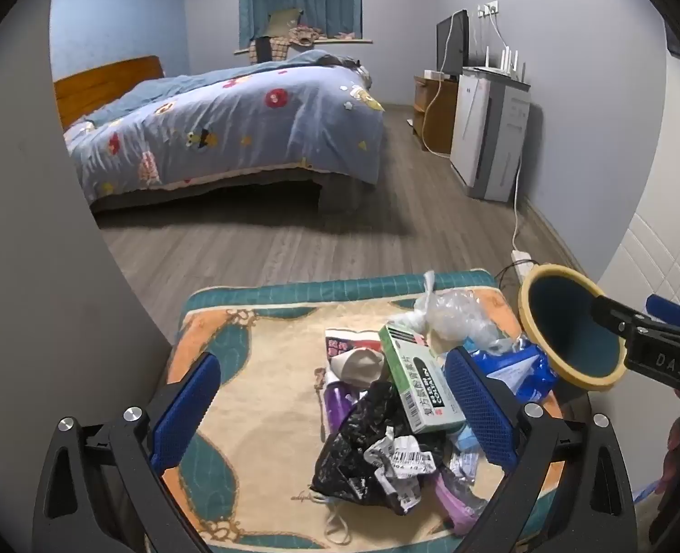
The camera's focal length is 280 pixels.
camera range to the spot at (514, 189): 46 inches
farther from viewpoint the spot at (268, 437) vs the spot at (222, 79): The spot at (222, 79)
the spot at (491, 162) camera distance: 41 inches
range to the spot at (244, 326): 15 inches
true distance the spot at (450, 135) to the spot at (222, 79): 54 inches
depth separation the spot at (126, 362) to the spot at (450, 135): 46 inches
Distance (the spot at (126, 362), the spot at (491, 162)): 56 inches
